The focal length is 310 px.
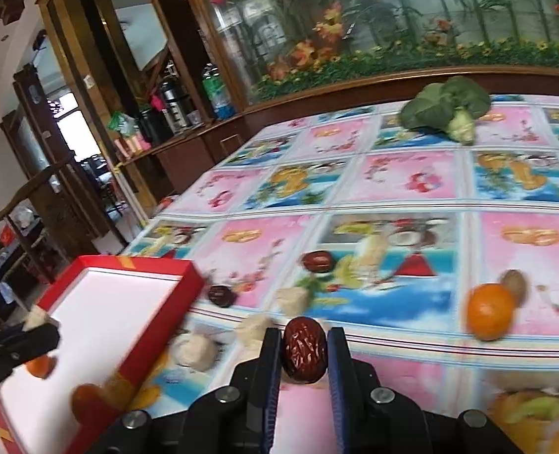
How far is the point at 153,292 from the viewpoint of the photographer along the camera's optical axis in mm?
285

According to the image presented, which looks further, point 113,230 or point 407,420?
point 113,230

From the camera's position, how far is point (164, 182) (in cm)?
209.9

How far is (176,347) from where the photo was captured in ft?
0.708

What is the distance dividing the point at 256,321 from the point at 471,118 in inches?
13.97

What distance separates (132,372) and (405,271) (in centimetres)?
21.1

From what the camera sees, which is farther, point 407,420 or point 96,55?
point 96,55

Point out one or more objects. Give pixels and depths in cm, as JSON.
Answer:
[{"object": "table", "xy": [528, 173], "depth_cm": 23.3}]

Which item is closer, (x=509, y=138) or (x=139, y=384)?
(x=139, y=384)

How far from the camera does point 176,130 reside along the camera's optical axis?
65.58 inches

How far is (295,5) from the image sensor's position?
1.059 meters

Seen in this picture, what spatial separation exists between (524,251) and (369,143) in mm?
298

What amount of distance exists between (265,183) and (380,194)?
7.10 inches

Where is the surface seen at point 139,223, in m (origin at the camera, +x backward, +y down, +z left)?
(-2.120, -0.045, 1.048)

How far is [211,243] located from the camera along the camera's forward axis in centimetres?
33.8

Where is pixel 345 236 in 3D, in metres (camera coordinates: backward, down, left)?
(-0.256, 0.007, -0.056)

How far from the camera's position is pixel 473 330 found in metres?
0.128

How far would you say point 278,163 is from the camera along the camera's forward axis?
479 mm
